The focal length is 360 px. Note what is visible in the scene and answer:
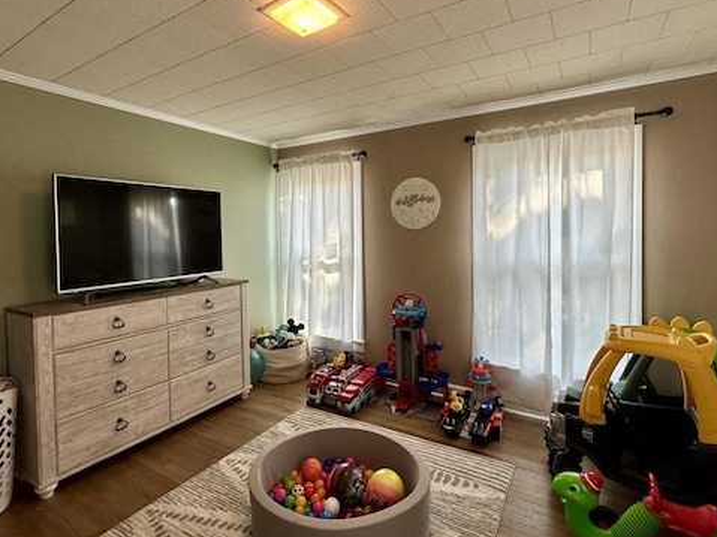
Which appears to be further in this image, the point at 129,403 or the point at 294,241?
the point at 294,241

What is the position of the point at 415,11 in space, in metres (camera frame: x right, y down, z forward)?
(0.25, -1.15, 1.52)

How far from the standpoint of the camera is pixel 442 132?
120 inches

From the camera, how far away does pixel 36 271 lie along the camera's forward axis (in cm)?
224

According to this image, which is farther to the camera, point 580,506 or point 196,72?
point 196,72

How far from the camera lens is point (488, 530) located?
1.85 metres

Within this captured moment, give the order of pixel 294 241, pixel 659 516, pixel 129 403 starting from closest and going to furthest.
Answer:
pixel 659 516
pixel 129 403
pixel 294 241

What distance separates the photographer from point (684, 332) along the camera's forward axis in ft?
6.54

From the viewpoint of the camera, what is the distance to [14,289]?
84.6 inches

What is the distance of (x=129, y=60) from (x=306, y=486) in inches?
97.3

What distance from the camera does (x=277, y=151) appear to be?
12.9 feet

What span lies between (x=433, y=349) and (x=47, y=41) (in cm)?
316

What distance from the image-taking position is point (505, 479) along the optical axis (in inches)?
86.8

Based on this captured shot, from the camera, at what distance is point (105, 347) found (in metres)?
2.17

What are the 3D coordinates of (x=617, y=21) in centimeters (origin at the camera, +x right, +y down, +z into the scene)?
(124, -119, 167)

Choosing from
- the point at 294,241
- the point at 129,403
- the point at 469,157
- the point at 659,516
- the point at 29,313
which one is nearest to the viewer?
the point at 659,516

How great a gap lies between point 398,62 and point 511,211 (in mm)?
1455

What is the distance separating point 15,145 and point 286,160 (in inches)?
86.6

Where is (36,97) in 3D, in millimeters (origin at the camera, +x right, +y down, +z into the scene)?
(-2061, -1100, 2144)

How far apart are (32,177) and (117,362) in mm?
1295

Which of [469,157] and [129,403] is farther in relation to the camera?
[469,157]

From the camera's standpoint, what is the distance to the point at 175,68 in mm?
2001

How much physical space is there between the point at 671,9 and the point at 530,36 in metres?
0.57
